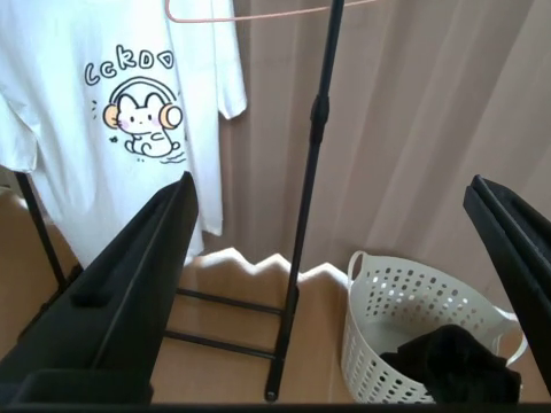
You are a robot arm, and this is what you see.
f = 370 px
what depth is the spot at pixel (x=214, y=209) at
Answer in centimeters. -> 103.5 centimeters, roughly.
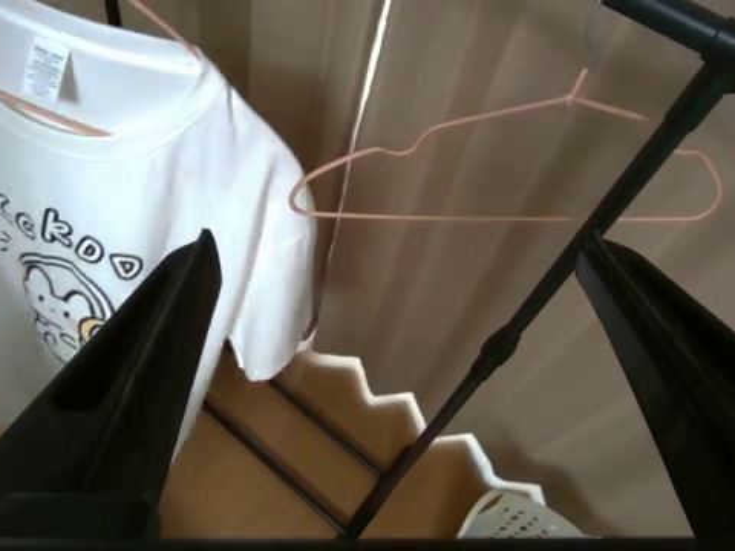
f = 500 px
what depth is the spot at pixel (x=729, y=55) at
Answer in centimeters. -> 28.6 centimeters, roughly.
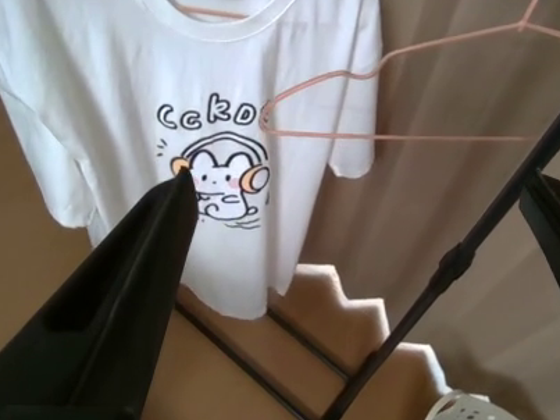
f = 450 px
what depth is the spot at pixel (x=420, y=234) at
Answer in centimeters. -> 104.7 centimeters, roughly.
